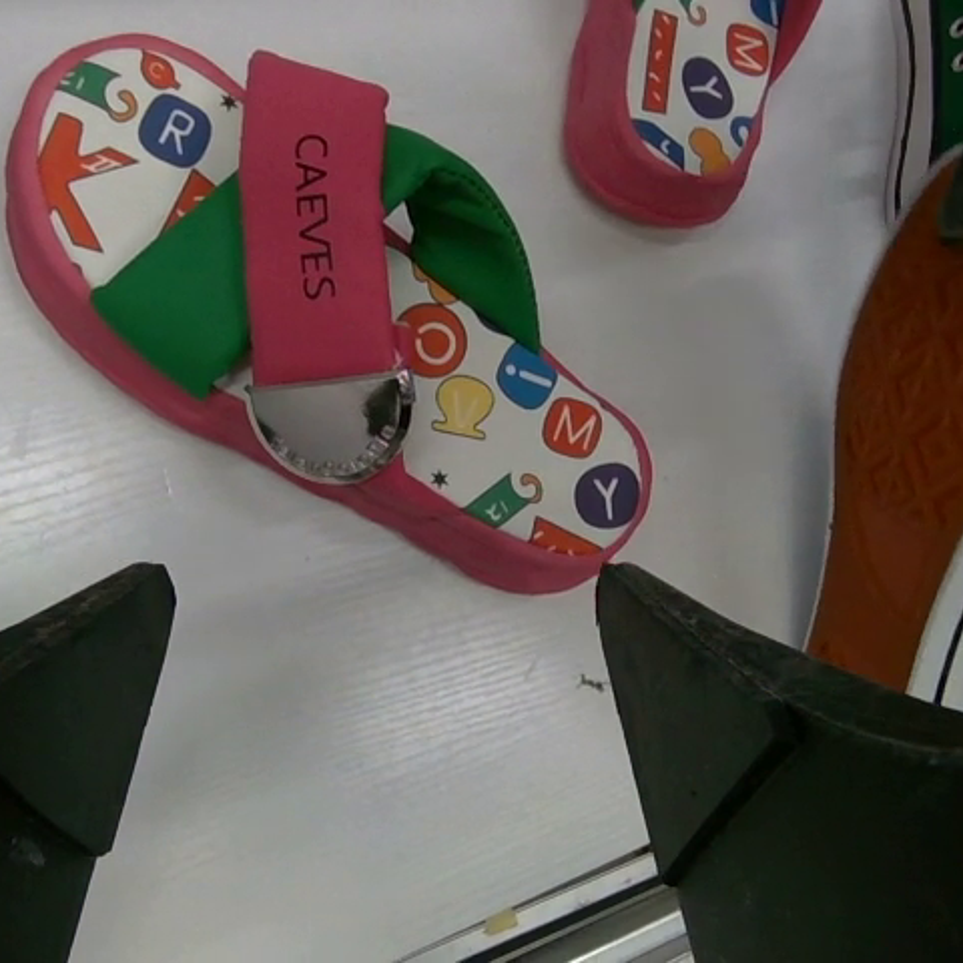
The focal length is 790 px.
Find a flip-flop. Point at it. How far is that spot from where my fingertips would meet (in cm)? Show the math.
Where the fingertips would meet: pixel (381, 578), depth ≈ 14.9 cm
Flip-flop: pixel (235, 299), depth ≈ 23.3 cm
Ahead = object depth − fingertip depth = 23.3 − 14.9 = 8.4 cm
Right of the fingertips ≈ -4.7 cm
Down from the fingertips ≈ -7.4 cm
Distance = √(ahead² + right² + down²) = √(8.4² + (-4.7)² + (-7.4)²) = 12.1 cm
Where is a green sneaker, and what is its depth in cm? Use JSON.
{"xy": [943, 35], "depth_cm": 37.4}
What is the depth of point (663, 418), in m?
0.34
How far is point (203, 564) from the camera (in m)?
0.28
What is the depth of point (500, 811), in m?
0.30
